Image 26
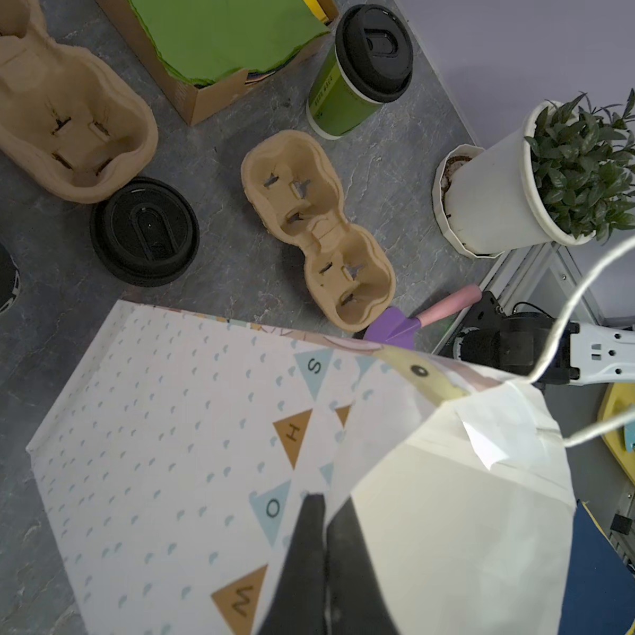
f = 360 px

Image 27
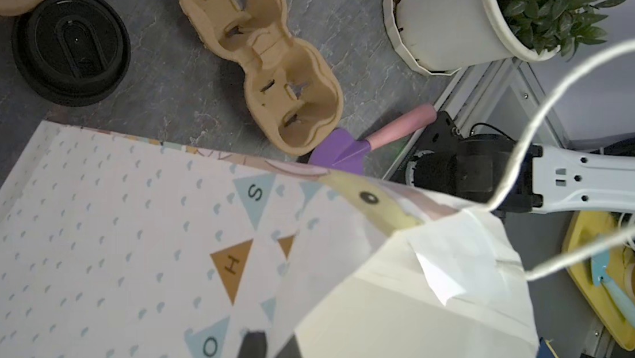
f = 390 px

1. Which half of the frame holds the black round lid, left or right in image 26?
left
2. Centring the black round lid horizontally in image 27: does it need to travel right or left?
right
